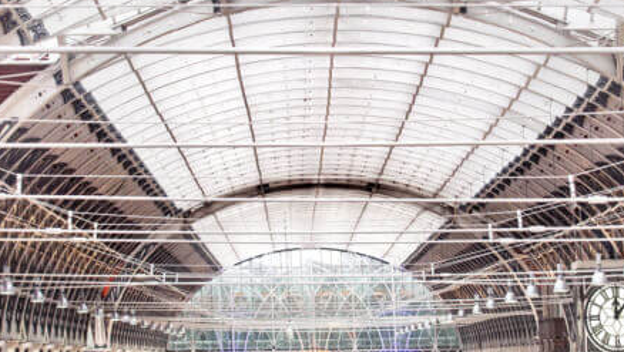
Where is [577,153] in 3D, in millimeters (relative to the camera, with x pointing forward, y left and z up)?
(41348, -7724, 663)

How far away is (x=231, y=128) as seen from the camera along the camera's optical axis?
47.7m

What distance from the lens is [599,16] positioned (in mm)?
30356

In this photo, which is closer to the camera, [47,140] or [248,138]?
[47,140]

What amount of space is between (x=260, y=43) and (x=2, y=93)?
800 cm

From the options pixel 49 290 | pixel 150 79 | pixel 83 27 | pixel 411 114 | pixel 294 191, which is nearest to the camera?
pixel 83 27

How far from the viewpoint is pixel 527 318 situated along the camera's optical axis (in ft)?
237

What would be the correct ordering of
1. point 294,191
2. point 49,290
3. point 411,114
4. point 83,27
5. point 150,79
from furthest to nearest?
point 294,191 → point 49,290 → point 411,114 → point 150,79 → point 83,27

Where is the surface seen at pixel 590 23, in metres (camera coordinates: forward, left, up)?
(30.38, -5.95, 3.25)

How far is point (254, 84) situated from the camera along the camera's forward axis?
4179cm

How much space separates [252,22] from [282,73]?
6885 millimetres

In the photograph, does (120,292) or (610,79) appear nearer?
(610,79)

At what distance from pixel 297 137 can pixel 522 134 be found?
11.1 m

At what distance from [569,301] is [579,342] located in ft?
36.1

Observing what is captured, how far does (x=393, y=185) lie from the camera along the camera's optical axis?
62.2m

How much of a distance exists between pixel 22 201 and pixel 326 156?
17.4m

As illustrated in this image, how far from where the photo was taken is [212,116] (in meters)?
44.7

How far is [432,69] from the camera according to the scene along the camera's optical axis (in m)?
40.0

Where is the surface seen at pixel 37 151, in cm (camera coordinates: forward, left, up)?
(3989, 759, 67)

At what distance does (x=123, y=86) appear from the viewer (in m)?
37.1

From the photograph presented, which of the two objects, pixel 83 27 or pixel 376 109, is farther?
pixel 376 109

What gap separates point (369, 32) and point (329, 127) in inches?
495

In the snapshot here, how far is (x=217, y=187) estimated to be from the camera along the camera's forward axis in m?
59.7
